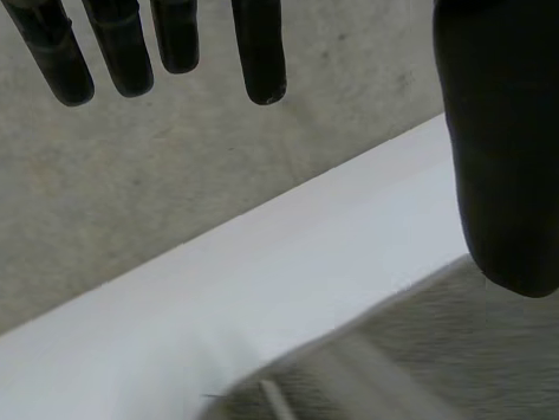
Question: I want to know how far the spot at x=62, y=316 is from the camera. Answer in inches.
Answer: 20.8 in.

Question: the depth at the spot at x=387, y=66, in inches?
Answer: 27.2 in.

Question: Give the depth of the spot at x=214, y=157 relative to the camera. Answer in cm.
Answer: 61.0 cm.

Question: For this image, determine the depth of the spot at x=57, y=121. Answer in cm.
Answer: 52.8 cm.

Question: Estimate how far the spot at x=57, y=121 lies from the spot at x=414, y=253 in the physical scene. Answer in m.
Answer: 0.420 m.

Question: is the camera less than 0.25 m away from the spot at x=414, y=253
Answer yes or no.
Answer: No.

